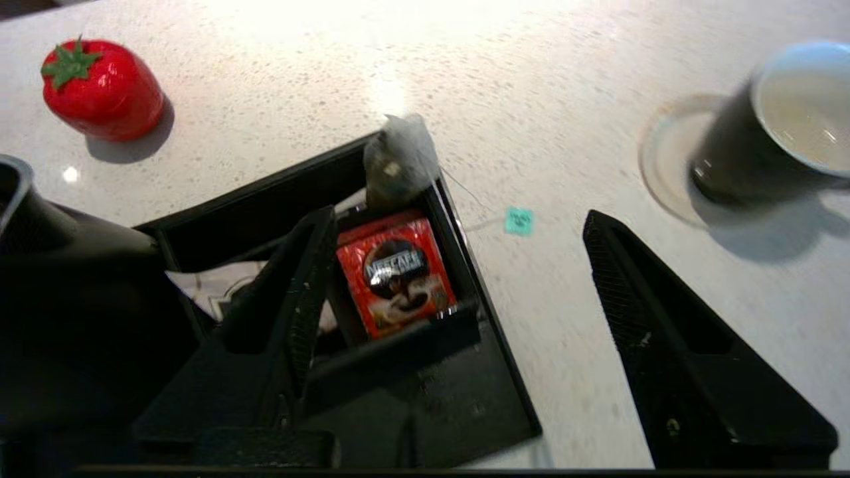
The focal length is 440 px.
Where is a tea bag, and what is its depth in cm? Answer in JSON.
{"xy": [398, 159], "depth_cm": 24.2}
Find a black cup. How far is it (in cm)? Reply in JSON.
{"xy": [777, 126], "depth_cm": 27.0}
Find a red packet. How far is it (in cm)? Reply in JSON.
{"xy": [395, 272], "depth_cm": 29.2}
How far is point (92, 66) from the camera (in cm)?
32.7
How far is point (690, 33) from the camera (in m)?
0.387
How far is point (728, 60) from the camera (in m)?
0.378
